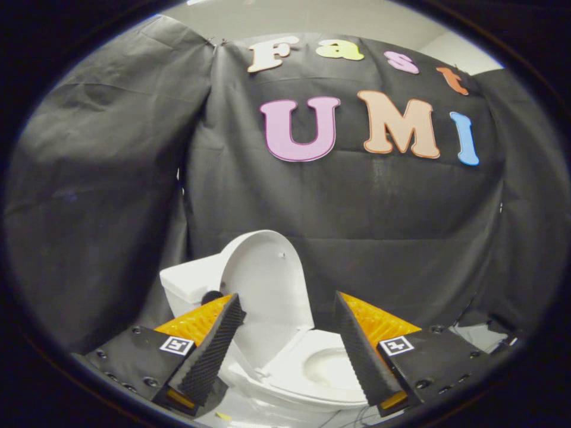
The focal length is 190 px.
Let me check the distance from the toilet lid at 265,280 to the seat at 295,365. No need to be exact. Write numbers in words.
Twenty-nine centimetres.
Work out whether the toilet lid at 265,280 or the point at 189,138 is the more distant one.
The point at 189,138.
How far off is the point at 287,272 from the point at 142,256? No need to be exact. Write numbers in words.
Forty-six centimetres.
Who's closer to the camera, the seat at 295,365 or the point at 142,256?
The seat at 295,365.
Which sits closer to the camera, the point at 155,113 or the point at 441,166, in this frame?
The point at 155,113.
How much distance separates the camera from the point at 287,272? No need to be exact. Write numbers in words.
Fifty-three centimetres.
